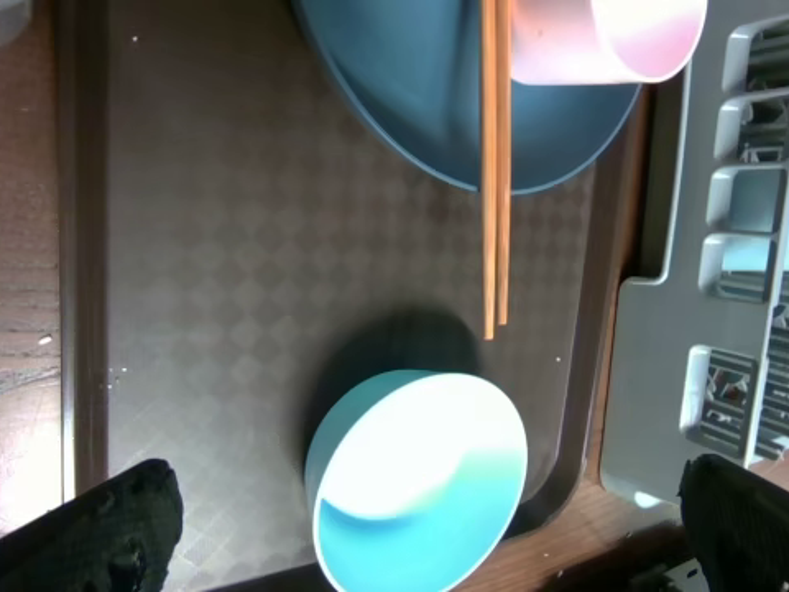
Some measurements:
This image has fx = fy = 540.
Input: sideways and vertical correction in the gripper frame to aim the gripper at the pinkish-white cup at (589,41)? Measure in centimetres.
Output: Right by 6.8 centimetres, then up by 7.0 centimetres.
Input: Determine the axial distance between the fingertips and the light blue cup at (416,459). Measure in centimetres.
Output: 16.3 centimetres.
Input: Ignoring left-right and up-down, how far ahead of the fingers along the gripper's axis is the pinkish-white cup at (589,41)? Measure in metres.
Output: 0.172 metres.
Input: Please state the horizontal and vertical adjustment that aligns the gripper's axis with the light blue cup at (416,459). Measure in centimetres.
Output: Left by 0.5 centimetres, then down by 14.6 centimetres.
